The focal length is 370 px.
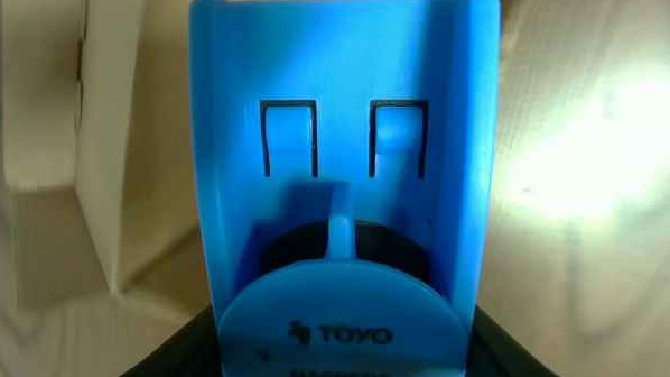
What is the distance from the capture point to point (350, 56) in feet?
0.23

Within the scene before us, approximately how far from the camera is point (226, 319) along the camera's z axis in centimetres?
7.2

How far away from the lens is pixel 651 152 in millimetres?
223

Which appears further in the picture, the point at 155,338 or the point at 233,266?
the point at 155,338

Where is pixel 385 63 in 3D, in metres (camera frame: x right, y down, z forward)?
(0.010, -0.024, 0.070)

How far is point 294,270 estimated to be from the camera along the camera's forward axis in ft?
0.22

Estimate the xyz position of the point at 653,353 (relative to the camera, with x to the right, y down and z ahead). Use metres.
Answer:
(0.228, 0.118, 0.258)

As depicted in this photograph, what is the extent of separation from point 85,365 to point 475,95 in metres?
0.41

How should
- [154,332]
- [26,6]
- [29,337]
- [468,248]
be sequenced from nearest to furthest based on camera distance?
[468,248] → [26,6] → [154,332] → [29,337]

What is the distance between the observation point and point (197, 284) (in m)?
0.21

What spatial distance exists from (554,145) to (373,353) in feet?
0.70

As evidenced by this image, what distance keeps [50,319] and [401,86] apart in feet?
1.30

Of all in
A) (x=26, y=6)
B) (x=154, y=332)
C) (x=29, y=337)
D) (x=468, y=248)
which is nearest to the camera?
(x=468, y=248)

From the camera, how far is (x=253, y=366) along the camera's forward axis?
0.07m

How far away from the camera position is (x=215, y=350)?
3.02 inches

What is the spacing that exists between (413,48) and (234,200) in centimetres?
4.5

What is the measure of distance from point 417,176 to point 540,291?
23.5 centimetres

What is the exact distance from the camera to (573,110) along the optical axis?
0.22m

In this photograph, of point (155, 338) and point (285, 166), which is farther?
point (155, 338)

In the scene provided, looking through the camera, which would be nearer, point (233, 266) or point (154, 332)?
point (233, 266)

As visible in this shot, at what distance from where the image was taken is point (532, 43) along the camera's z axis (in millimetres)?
216

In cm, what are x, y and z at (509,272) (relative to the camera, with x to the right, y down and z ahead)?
(12.3, 5.9, 25.6)

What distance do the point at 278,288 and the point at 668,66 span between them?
265mm
